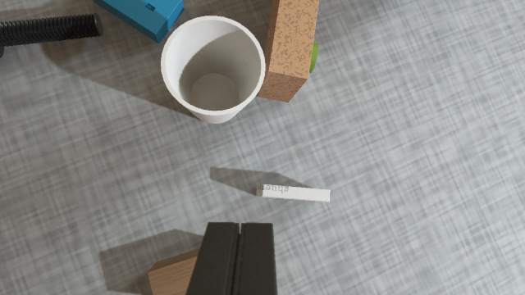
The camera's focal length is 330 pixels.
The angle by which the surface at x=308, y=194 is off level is 0 degrees.
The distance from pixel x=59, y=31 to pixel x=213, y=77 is 134 millimetres.
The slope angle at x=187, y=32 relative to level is 82 degrees.
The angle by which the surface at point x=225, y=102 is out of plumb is 90 degrees.
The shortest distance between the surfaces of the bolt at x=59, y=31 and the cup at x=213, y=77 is 81 millimetres.
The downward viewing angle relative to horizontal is 79 degrees.
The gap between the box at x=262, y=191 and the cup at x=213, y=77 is 61 millimetres.
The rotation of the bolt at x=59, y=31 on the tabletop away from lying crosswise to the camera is 11 degrees.
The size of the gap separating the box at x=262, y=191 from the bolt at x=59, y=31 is 191 millimetres.
